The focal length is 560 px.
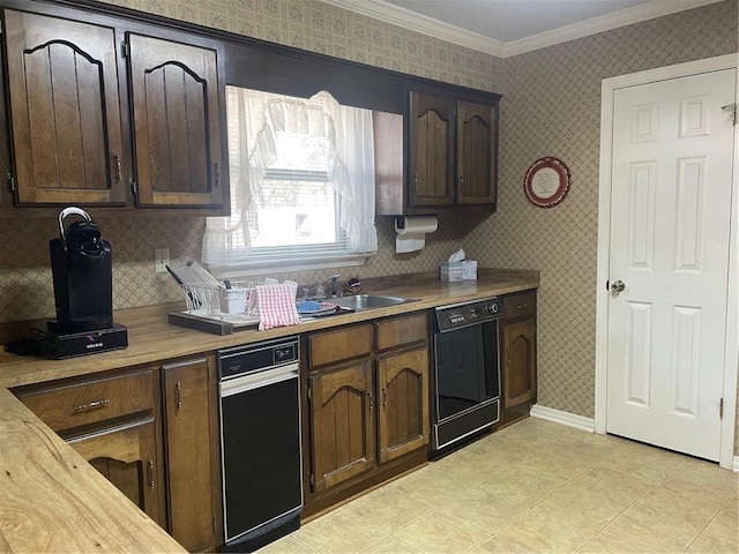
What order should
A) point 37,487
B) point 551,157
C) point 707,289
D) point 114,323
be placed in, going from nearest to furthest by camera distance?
point 37,487 < point 114,323 < point 707,289 < point 551,157

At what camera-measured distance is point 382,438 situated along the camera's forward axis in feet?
9.39

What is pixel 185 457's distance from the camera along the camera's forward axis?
6.90 feet

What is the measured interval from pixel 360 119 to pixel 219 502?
2.22 m

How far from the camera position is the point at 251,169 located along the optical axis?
2838 mm

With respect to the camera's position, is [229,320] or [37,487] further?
[229,320]

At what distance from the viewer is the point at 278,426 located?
2.39 meters

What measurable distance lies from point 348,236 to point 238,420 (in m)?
1.46

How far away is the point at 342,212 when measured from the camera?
3.32 meters

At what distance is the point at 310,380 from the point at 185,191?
3.24 ft

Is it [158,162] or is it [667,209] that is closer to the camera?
[158,162]

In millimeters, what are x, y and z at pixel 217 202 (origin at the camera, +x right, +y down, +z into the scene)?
(-675, -331, 2477)

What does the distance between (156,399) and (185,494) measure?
0.39 meters

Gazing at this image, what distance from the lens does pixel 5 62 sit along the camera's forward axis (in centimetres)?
189

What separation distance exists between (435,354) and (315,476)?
0.95m

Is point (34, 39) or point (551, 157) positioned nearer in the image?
point (34, 39)

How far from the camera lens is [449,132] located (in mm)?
3564

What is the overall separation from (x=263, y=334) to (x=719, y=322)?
2472 mm

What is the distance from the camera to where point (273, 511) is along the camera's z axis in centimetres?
239

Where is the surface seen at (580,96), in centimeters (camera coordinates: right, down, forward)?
(134, -115, 354)

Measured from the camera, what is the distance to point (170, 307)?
267 centimetres

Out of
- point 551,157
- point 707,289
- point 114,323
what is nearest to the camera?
point 114,323

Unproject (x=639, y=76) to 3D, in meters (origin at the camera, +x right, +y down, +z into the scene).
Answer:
(1.58, -1.17, 3.26)
